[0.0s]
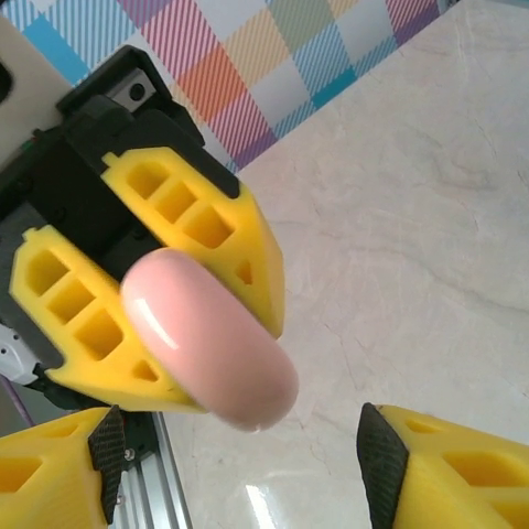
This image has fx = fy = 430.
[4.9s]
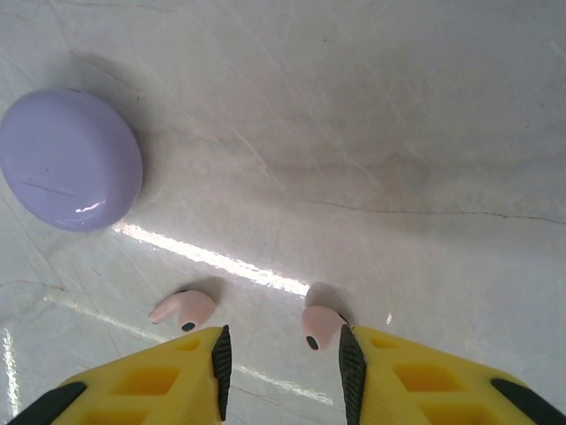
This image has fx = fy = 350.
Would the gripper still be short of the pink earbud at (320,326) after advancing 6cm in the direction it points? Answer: No.
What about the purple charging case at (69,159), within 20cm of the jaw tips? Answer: Yes.
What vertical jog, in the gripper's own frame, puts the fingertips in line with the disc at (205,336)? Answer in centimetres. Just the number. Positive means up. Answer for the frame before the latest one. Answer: 2.2
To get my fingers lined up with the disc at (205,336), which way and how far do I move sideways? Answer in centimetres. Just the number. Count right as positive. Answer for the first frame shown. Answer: -0.7
